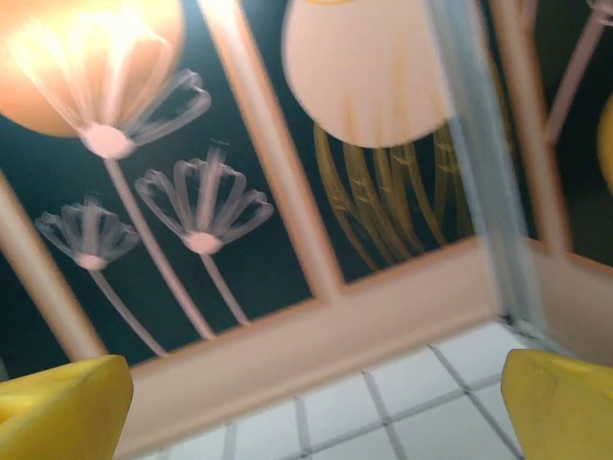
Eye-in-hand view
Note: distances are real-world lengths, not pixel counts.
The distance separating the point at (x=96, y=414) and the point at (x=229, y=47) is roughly 45.8 centimeters.
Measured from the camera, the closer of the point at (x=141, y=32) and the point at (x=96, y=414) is the point at (x=96, y=414).
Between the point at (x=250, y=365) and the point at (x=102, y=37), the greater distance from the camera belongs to the point at (x=250, y=365).
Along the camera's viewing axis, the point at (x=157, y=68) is 44.9 centimeters out.
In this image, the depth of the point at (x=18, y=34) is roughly 42.5 centimeters.
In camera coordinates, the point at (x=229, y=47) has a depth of 45.2 centimeters.
